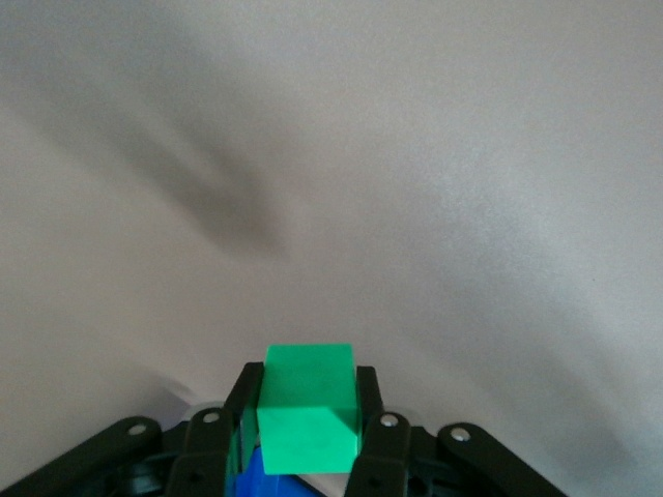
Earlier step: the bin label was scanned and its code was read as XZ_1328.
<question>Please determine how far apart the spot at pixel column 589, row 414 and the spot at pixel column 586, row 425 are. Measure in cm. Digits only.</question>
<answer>1.1</answer>
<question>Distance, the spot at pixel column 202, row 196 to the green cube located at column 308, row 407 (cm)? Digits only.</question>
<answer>15.2</answer>
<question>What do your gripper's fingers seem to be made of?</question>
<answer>Plastic, with metal screws</answer>
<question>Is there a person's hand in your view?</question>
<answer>No, none is visible.</answer>
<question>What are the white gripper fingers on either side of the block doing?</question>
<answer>The gripper fingers are black, not white, and they appear to be holding a green block.</answer>
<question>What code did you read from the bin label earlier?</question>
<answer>XZ_1328</answer>
